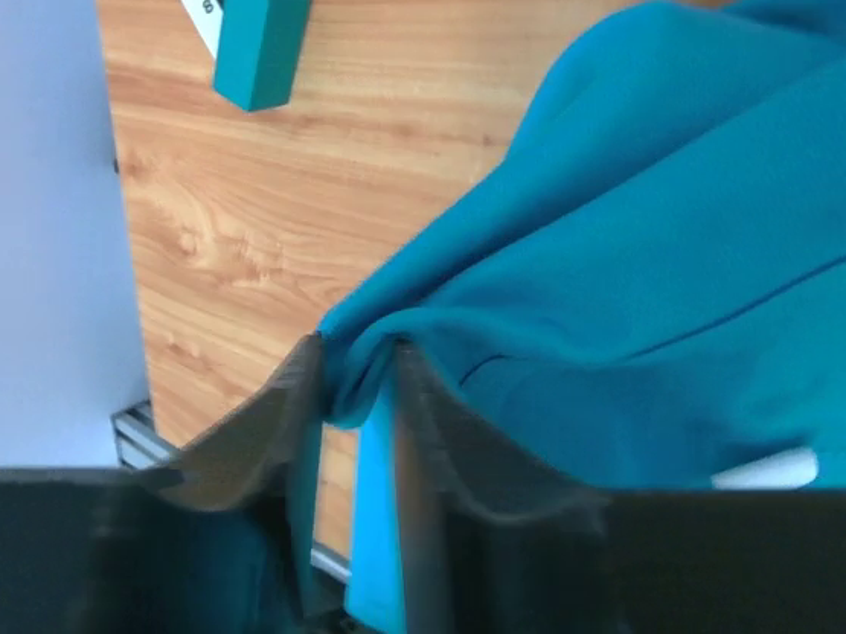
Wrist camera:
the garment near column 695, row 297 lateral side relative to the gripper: right
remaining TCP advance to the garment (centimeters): 1.6
